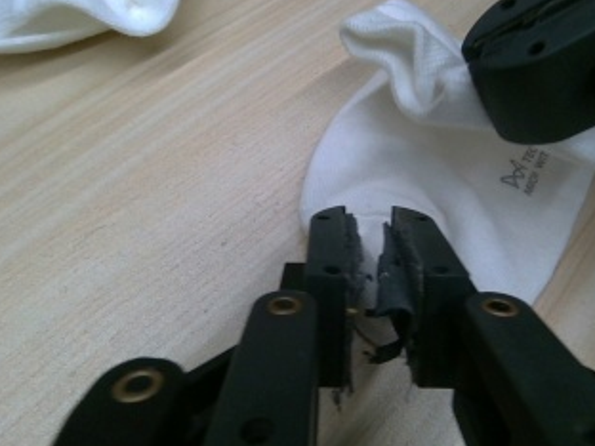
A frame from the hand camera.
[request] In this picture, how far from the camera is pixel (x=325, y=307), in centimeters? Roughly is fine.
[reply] Estimated at 7 centimeters.
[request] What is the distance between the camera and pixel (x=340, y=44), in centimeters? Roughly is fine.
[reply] Estimated at 16 centimeters.
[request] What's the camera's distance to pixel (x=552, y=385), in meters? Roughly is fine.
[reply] Approximately 0.05 meters.
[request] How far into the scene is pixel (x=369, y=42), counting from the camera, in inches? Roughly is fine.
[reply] Roughly 4 inches from the viewpoint.
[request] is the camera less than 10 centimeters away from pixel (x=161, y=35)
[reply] nope
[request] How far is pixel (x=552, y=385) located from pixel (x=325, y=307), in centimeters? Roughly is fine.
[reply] 4 centimeters
